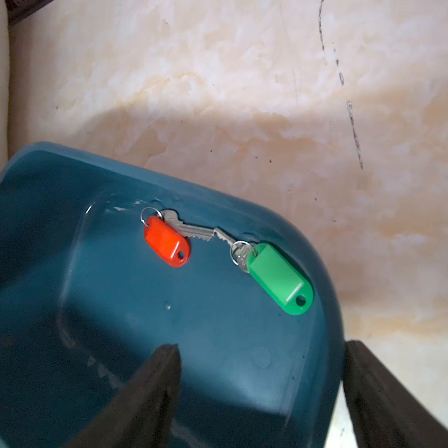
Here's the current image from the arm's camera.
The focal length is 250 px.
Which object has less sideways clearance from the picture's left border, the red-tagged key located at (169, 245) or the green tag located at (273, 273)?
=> The red-tagged key.
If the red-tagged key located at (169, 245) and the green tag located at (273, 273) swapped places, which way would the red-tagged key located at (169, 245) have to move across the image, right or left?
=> Right.
